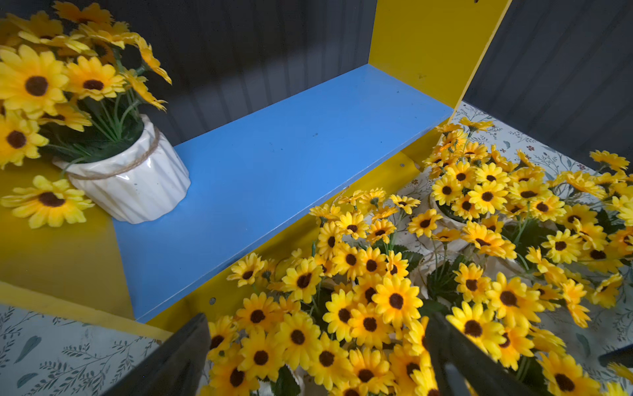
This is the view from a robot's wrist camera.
| the pot @ (137,183) camera distance | 214 mm. |
| the blue board longest dimension | 490 mm. |
| camera depth of the blue board | 299 mm. |
